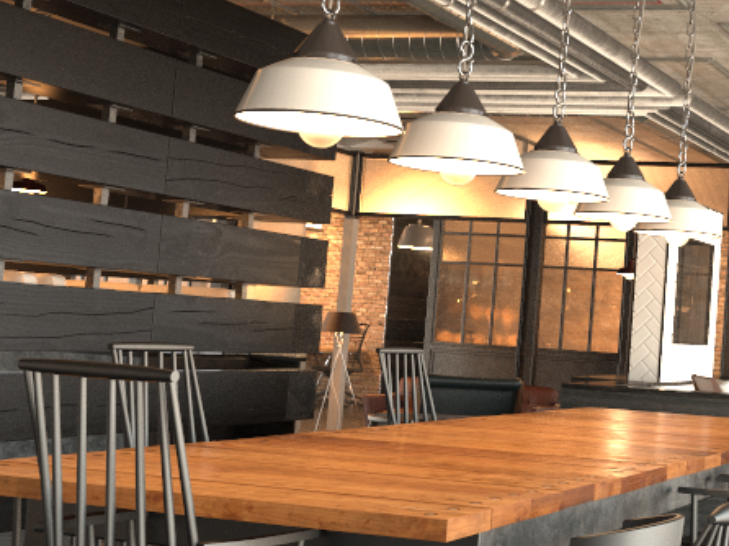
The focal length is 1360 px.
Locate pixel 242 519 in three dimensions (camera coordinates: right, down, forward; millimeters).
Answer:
(-207, 458, 2706)

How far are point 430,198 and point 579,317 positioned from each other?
1.91 metres

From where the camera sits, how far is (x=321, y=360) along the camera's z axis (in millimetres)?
19410

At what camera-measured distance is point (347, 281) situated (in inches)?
539

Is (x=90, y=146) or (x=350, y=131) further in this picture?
(x=90, y=146)

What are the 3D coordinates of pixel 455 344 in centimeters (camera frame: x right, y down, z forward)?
(95, 73, 1428)

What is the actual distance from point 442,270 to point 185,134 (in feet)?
23.3

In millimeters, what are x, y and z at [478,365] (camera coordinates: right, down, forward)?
(1171, 947, 14147)

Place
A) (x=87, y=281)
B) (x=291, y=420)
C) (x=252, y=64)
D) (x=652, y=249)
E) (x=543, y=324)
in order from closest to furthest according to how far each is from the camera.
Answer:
(x=87, y=281), (x=252, y=64), (x=291, y=420), (x=652, y=249), (x=543, y=324)

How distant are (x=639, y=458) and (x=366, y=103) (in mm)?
1412

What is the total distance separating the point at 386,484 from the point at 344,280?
1072 centimetres

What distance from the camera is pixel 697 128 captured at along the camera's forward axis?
9861 mm

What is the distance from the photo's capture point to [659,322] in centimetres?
901

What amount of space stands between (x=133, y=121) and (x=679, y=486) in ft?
18.7

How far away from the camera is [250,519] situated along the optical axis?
106 inches

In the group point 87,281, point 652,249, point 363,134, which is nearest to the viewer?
point 363,134

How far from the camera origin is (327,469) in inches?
128

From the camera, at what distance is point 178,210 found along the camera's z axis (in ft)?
24.8

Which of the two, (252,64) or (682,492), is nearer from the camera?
(682,492)

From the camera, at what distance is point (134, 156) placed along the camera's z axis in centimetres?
700

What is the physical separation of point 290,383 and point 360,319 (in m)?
10.9

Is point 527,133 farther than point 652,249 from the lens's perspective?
Yes

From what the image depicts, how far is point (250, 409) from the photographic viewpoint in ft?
26.0
